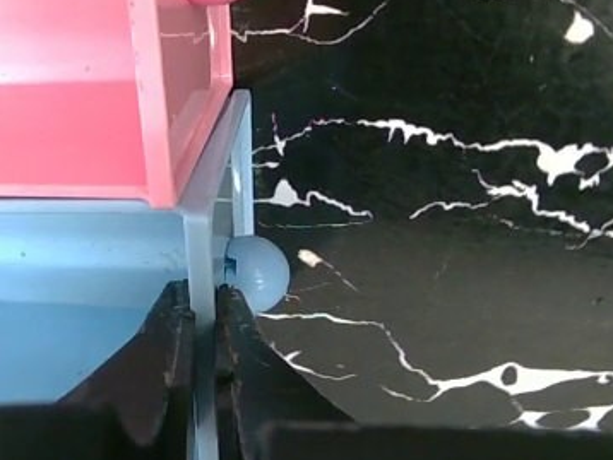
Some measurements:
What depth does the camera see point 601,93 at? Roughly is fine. 16 cm
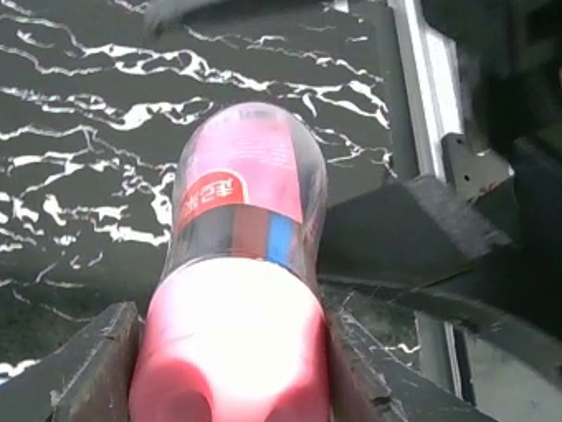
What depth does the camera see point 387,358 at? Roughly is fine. 12 cm
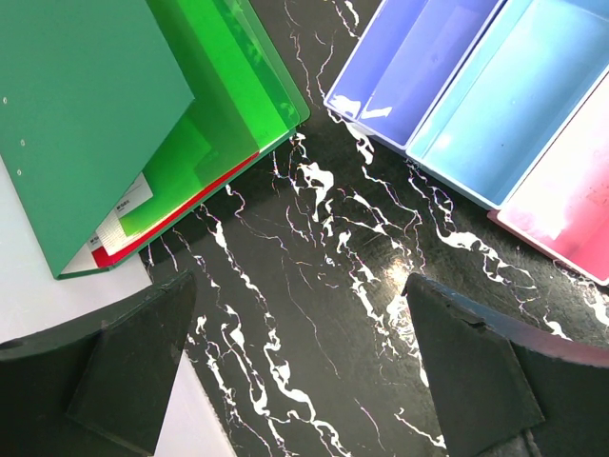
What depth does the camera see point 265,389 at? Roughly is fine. 39 cm
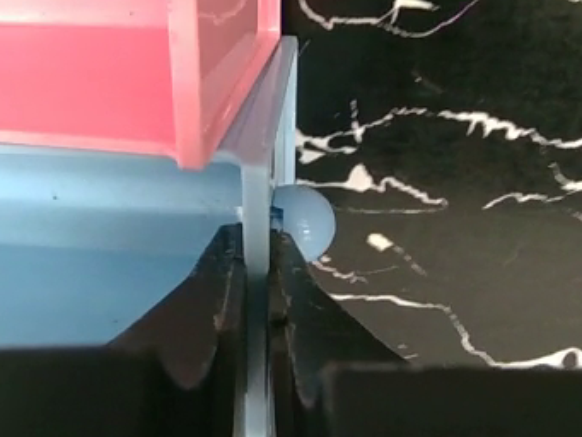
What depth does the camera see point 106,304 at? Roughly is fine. 18 cm
